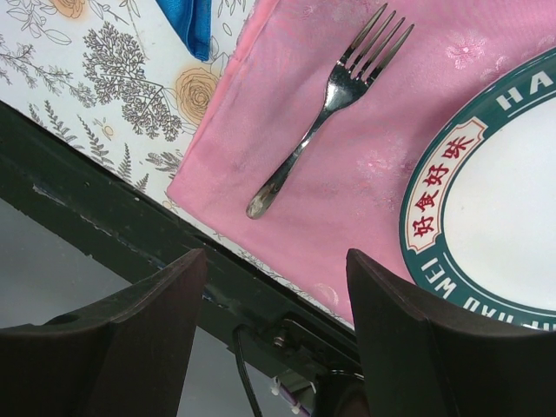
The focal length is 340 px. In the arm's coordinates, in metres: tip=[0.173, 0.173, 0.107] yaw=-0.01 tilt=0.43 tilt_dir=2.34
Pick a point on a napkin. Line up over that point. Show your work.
Napkin: pixel (339, 201)
Spot straight below the gripper: (319, 169)
Error right in the image: about 0.015 m
Error up in the image: about -0.023 m
Image right, in the arm's axes = (cos(yaw), sin(yaw)) = (cos(-0.01), sin(-0.01)) = (1.000, -0.010)
Image up, in the arm's axes = (-sin(yaw), cos(yaw)) = (0.010, 1.000)
Move = error right * image right + error up * image up = 0.015 * (1.000, -0.010) + (-0.023) * (0.010, 1.000) = (0.015, -0.023) m
Goal = tip + move = (0.173, 0.173) + (0.015, -0.023) = (0.188, 0.150) m
Distance to move = sqrt(0.015^2 + (-0.023)^2) = 0.027 m
Lined up before the move (within 0.02 m)? 0.027 >= 0.02, so no
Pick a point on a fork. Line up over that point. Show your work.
Fork: pixel (346, 89)
Spot straight below the gripper: (319, 169)
Error right in the image: about 0.012 m
Error up in the image: about 0.052 m
Image right, in the arm's axes = (cos(yaw), sin(yaw)) = (cos(-0.01), sin(-0.01)) = (1.000, -0.010)
Image up, in the arm's axes = (-sin(yaw), cos(yaw)) = (0.010, 1.000)
Move = error right * image right + error up * image up = 0.012 * (1.000, -0.010) + 0.052 * (0.010, 1.000) = (0.013, 0.052) m
Goal = tip + move = (0.173, 0.173) + (0.013, 0.052) = (0.186, 0.225) m
Distance to move = sqrt(0.013^2 + 0.052^2) = 0.054 m
Lined up before the move (within 0.02 m)? 0.054 >= 0.02, so no
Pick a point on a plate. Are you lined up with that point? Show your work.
Plate: pixel (478, 221)
Spot straight below the gripper: (319, 169)
Error right in the image: about 0.100 m
Error up in the image: about -0.018 m
Image right, in the arm's axes = (cos(yaw), sin(yaw)) = (cos(-0.01), sin(-0.01)) = (1.000, -0.010)
Image up, in the arm's axes = (-sin(yaw), cos(yaw)) = (0.010, 1.000)
Move = error right * image right + error up * image up = 0.100 * (1.000, -0.010) + (-0.018) * (0.010, 1.000) = (0.100, -0.019) m
Goal = tip + move = (0.173, 0.173) + (0.100, -0.019) = (0.273, 0.154) m
Distance to move = sqrt(0.100^2 + (-0.019)^2) = 0.102 m
Lined up (within 0.02 m)? 0.102 >= 0.02, so no
